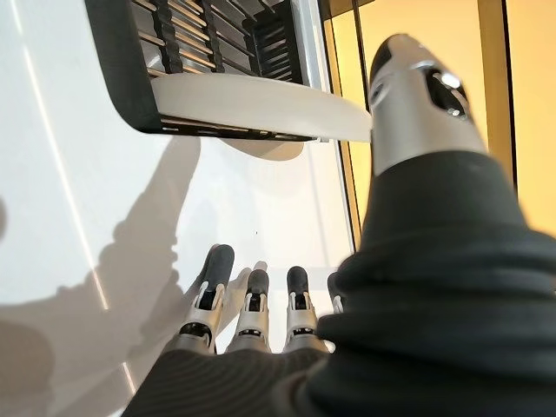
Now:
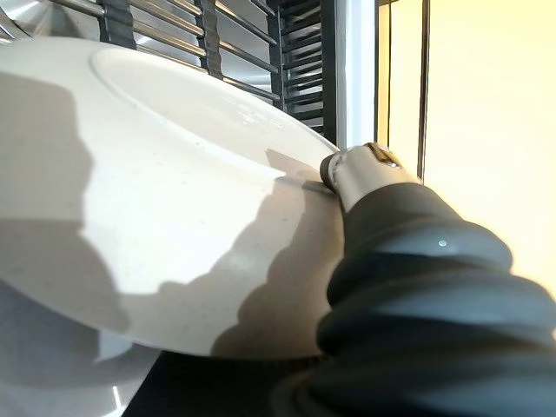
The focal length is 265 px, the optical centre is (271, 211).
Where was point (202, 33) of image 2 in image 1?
[210, 52]
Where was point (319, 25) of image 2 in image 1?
[284, 41]
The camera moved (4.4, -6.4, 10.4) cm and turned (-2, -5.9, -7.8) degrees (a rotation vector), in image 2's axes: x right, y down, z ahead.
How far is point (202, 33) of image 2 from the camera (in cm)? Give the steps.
Same point in image 1: (210, 52)
Lens distortion: small
Corrected for the turn = (210, 52) rotated by (2, 5.9, 7.8) degrees = (260, 36)
Shift in x = 260 - 202 = 58 px
Pixels from centre = 260 - 271 = -11 px
Depth = (focal length * move right - pixels from centre * move ahead) / shift = (265 * 4.4 - (-11) * 10.4) / 58 = (1166 - (-114.4)) / 58 = 1280.4 / 58 = 22.1 cm
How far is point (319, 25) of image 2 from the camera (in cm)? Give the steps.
Same point in image 1: (284, 41)
Lens distortion: small
Corrected for the turn = (284, 41) rotated by (2, 5.9, 7.8) degrees = (337, 30)
Shift in x = 337 - 319 = 18 px
Pixels from centre = 337 - 271 = 66 px
Depth = (focal length * move right - pixels from centre * move ahead) / shift = (265 * 4.4 - 66 * 10.4) / 18 = (1166 - 686.4) / 18 = 479.6 / 18 = 26.6 cm
